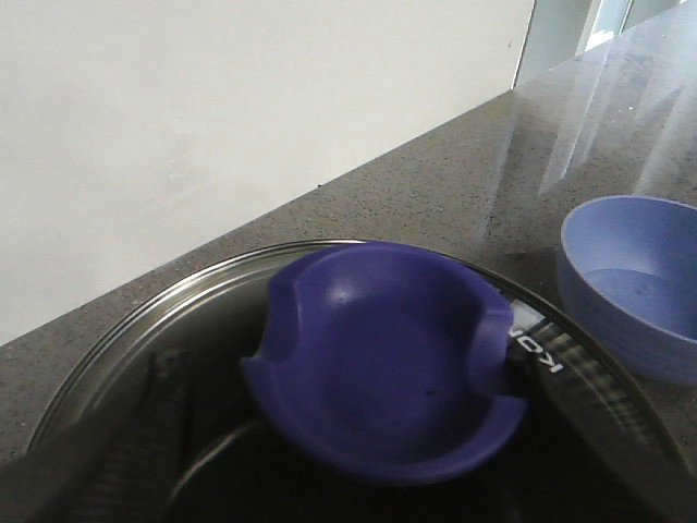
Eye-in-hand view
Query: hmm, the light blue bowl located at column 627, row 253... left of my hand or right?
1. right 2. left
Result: 1
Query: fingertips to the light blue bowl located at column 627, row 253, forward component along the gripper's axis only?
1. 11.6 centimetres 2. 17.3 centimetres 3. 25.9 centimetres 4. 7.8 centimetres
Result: 3
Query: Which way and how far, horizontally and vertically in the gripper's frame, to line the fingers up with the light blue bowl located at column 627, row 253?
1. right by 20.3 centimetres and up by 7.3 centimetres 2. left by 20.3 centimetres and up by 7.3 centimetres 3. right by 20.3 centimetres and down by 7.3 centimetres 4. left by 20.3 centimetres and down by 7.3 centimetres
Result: 3
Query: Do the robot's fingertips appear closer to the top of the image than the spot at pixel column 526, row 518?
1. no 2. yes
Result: 2
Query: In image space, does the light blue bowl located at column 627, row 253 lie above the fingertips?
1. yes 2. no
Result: 1
